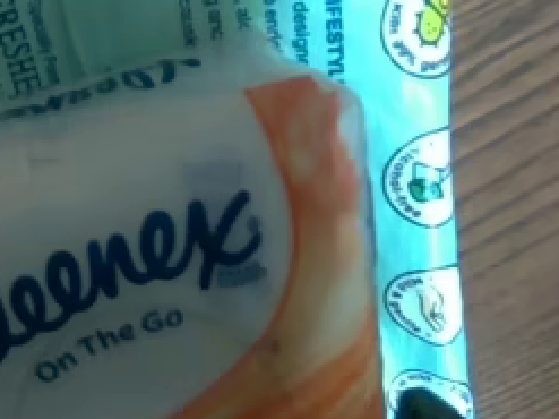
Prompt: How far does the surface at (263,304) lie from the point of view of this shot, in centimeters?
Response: 7.4

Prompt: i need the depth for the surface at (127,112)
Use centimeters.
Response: 6.9

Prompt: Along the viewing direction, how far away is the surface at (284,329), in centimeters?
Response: 7.5

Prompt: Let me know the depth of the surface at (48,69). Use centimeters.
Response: 7.4

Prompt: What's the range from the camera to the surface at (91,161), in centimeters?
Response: 6.7

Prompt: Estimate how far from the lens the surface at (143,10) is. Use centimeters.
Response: 7.4

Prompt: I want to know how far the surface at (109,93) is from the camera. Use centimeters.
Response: 7.1

